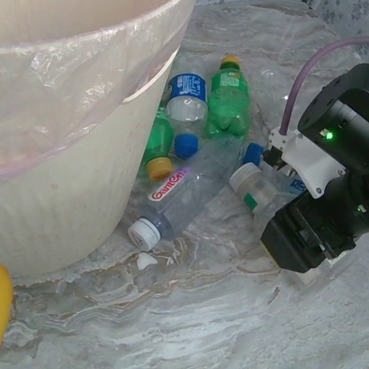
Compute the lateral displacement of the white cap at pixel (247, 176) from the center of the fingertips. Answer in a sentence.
Taken left-right from the claw, the white cap at pixel (247, 176) is located 6.9 cm right.

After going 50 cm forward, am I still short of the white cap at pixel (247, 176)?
nope

